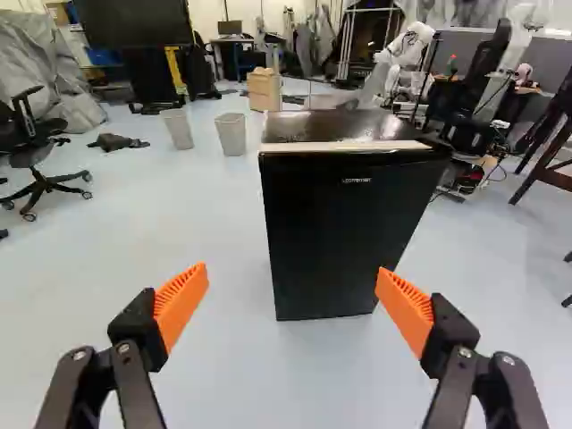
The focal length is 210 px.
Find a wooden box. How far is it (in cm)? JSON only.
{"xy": [264, 88], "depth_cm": 320.0}
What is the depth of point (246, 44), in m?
5.72
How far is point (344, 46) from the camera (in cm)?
465.3
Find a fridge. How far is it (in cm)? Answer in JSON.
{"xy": [336, 231], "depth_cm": 63.8}
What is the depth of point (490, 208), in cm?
167.0
